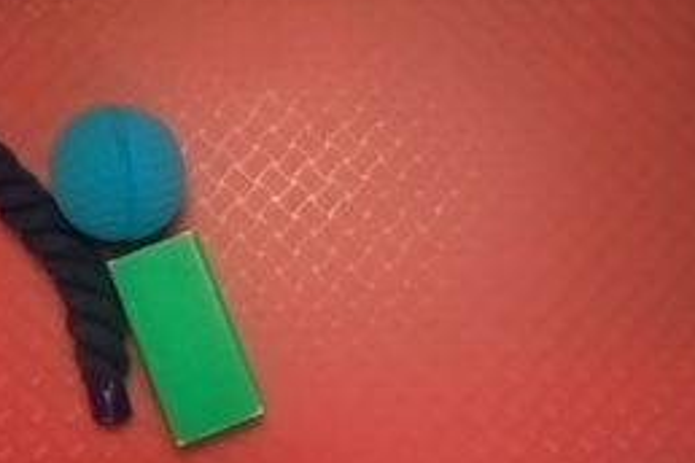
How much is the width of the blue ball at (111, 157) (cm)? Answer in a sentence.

The blue ball at (111, 157) is roughly 3.7 centimetres across.

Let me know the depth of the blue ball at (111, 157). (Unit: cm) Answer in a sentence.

The blue ball at (111, 157) appears at a camera distance of 25.5 centimetres.

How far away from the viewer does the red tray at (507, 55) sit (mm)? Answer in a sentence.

From where the picture was taken, the red tray at (507, 55) is about 291 millimetres away.

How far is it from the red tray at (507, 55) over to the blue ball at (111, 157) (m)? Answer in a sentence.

The 3D distance between the red tray at (507, 55) and the blue ball at (111, 157) comes to 0.135 metres.

